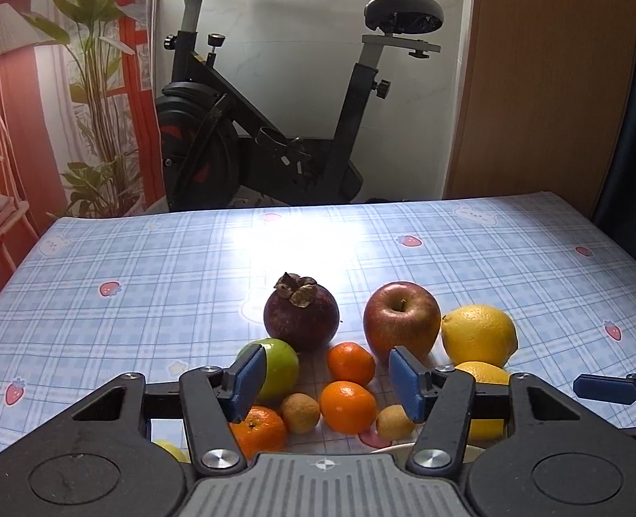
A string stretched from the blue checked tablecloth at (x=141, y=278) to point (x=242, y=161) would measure 88.4 cm.
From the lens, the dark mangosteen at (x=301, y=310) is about 26.7 cm away.
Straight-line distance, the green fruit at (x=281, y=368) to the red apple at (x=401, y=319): 9.4 cm.
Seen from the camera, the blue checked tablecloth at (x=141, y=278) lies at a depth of 36.7 cm.
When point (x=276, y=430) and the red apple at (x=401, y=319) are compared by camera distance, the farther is the red apple at (x=401, y=319).
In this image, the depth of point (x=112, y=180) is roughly 90.5 cm.
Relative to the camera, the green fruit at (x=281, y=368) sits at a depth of 23.8 cm.
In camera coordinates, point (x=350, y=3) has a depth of 99.4 cm.
